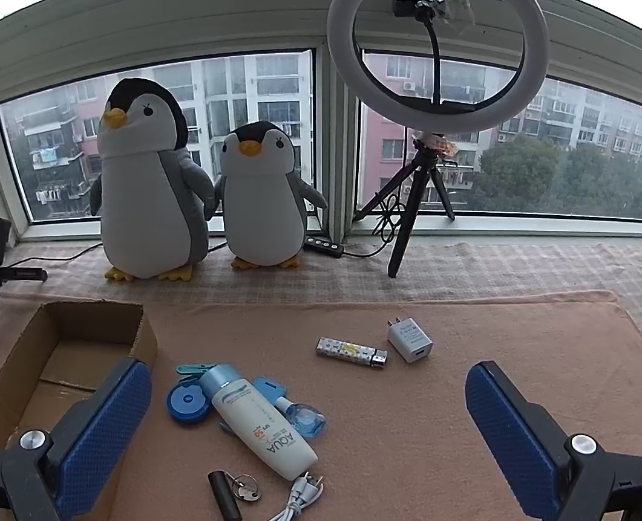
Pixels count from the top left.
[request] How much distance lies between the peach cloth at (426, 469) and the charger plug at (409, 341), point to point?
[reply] About 15.3 cm
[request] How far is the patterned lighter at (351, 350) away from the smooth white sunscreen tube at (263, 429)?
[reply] About 14.9 cm
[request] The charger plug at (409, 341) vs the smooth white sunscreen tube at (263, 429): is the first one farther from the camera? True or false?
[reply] True
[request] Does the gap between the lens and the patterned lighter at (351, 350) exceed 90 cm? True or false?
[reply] False
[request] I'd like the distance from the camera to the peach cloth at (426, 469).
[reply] About 31.1 cm
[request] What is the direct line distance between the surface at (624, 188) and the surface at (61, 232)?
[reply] About 125.2 cm
